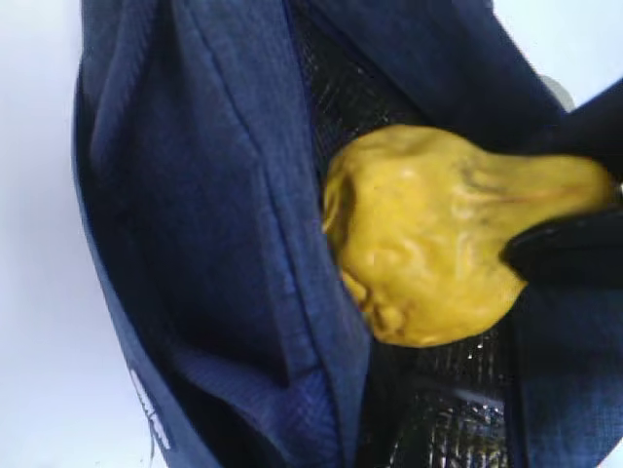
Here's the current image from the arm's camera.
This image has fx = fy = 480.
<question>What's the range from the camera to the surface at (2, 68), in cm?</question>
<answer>Looks like 25.8 cm.</answer>
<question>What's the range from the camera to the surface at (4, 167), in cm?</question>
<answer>The camera is 25.4 cm from the surface at (4, 167).</answer>
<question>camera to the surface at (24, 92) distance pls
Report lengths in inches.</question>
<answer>Somewhere near 10.2 in.</answer>
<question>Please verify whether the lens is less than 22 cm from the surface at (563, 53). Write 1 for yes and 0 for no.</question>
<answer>0</answer>
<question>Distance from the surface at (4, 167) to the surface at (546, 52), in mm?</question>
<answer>roughly 371 mm</answer>
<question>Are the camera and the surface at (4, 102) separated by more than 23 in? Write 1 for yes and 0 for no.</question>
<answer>0</answer>
